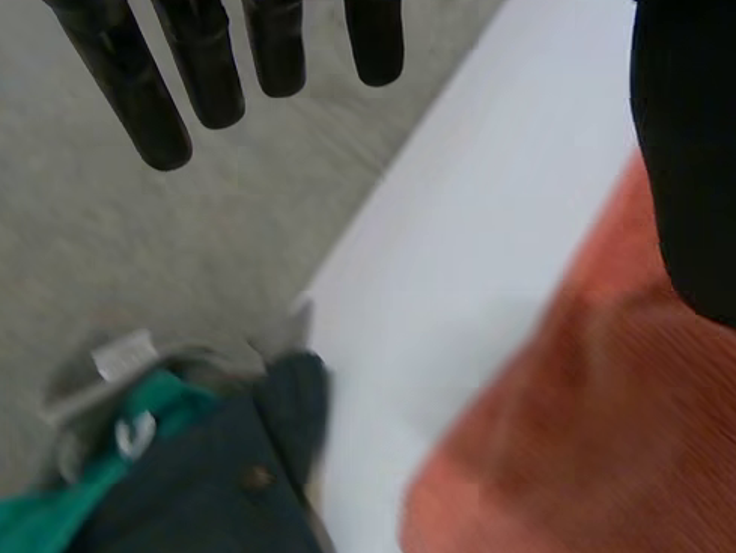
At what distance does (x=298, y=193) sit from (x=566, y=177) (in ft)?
1.223

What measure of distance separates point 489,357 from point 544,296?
1.68 inches

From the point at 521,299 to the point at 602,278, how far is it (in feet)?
0.187

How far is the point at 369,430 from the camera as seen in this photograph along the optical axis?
1.197ft

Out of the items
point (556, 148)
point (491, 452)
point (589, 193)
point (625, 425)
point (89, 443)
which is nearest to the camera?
point (625, 425)

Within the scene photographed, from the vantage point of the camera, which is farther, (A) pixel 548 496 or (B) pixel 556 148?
(B) pixel 556 148

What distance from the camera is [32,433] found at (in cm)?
60.5

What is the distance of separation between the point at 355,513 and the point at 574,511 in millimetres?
149

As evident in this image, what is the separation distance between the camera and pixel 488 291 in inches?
13.65

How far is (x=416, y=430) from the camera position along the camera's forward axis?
32.4 centimetres

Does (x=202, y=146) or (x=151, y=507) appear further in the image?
(x=202, y=146)

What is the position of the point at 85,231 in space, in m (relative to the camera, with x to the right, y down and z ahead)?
(-0.283, -0.045, 0.598)

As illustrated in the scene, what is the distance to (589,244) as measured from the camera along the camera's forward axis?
0.293 m

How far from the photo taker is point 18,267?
58.2 centimetres

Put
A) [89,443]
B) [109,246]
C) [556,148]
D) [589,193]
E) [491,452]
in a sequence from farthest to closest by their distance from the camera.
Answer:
[109,246] → [89,443] → [556,148] → [589,193] → [491,452]

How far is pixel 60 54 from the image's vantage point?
57.1 cm

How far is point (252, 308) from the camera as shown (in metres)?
0.663

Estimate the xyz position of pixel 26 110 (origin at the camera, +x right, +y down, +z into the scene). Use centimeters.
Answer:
(-32.6, -15.8, 56.7)

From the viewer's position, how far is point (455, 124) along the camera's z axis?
1.907 feet

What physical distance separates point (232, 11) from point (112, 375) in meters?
0.390

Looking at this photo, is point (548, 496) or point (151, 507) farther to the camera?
point (151, 507)

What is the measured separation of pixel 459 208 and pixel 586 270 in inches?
7.13

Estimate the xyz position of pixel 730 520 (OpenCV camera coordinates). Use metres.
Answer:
(0.105, 0.071, 0.167)
